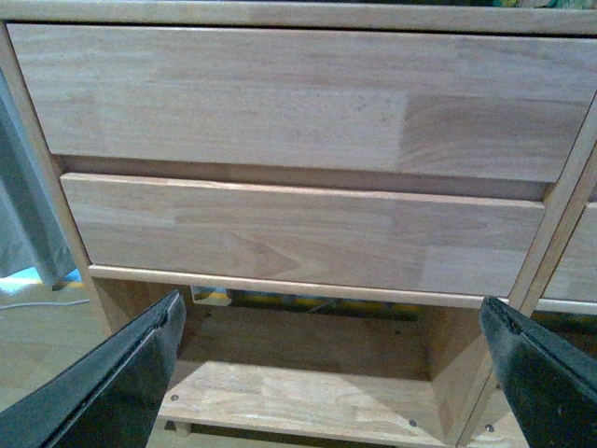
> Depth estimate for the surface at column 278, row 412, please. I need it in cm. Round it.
69
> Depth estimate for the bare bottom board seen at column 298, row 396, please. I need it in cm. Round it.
71
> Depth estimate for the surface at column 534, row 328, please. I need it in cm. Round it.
8
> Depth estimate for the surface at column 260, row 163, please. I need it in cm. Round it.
39
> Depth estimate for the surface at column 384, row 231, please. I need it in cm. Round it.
42
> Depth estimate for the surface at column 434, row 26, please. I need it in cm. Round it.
31
